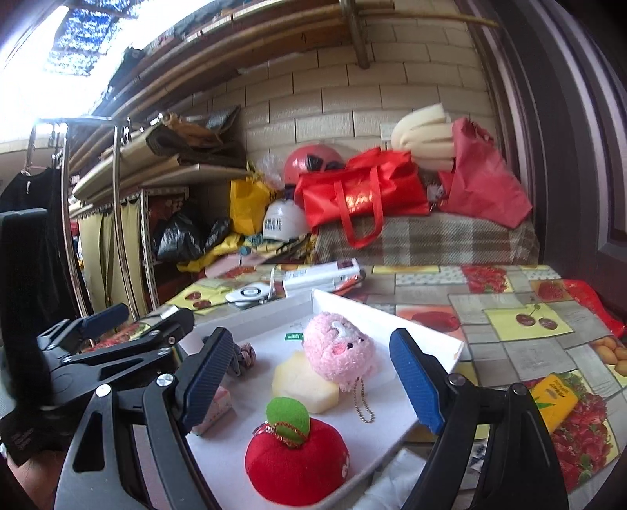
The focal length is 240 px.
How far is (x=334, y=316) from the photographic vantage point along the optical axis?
0.730ft

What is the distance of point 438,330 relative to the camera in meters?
0.299

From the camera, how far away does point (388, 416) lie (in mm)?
175

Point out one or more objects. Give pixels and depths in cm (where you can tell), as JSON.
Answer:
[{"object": "tabletop", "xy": [520, 314]}, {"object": "red plush apple", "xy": [296, 463], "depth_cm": 10.2}, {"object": "pink plush toy", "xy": [339, 354], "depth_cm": 18.8}]

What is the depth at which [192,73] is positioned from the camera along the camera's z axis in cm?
71.2

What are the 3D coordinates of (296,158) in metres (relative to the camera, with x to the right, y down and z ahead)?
(-0.052, -0.398, 0.836)

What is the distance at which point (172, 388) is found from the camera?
2.61 inches

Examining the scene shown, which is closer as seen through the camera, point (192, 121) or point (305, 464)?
point (305, 464)

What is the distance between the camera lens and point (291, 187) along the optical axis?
0.867 m

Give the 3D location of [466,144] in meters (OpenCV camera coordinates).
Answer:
(0.446, -0.347, 0.523)

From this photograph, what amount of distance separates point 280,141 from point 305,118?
0.532 ft

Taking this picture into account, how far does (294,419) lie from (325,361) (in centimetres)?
6.6

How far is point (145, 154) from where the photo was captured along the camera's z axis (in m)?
0.611

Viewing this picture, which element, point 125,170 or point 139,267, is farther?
point 139,267

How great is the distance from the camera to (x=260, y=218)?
0.922 metres

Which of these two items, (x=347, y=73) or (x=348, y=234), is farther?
(x=347, y=73)

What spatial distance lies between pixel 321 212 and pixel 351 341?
1.827ft

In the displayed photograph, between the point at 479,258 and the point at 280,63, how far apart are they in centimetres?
125.3
